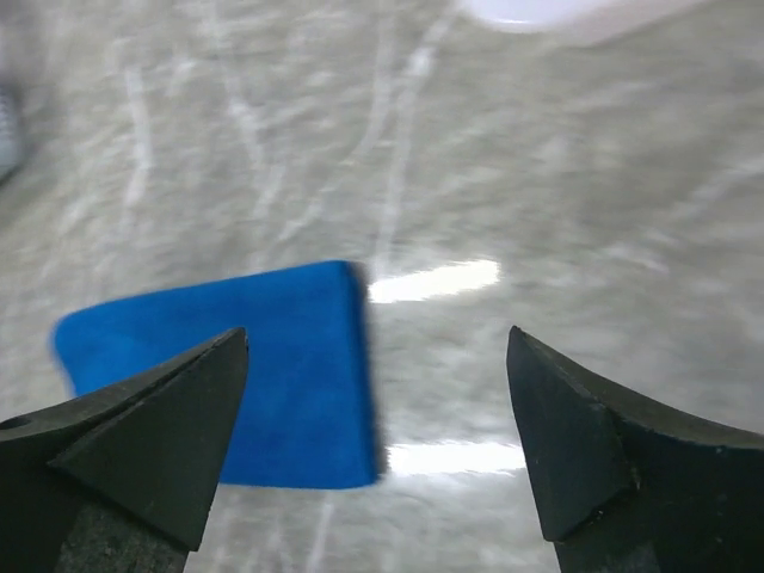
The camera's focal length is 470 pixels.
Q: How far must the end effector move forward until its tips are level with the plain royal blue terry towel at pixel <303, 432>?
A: 1.7in
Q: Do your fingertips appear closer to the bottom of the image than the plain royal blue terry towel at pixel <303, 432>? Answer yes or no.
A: no
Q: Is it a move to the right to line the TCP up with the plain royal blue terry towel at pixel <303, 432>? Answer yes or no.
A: no
